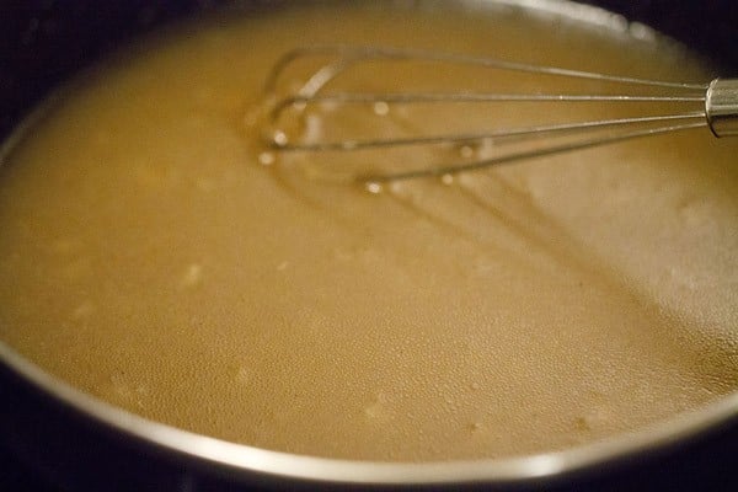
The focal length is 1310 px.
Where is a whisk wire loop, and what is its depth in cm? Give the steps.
Pixel: (624, 127)
Opposite edges: (273, 101), (734, 116)
Apparent size = √((734 − 273)² + (116 − 101)²) = 461 px
Real size ≈ 14.0 cm
Depth = focal length × real size / apparent size = 1310 × 14.0 / 461 = 39.8 cm
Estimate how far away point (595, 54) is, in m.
0.47
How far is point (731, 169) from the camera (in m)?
0.41
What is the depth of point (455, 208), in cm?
39.5
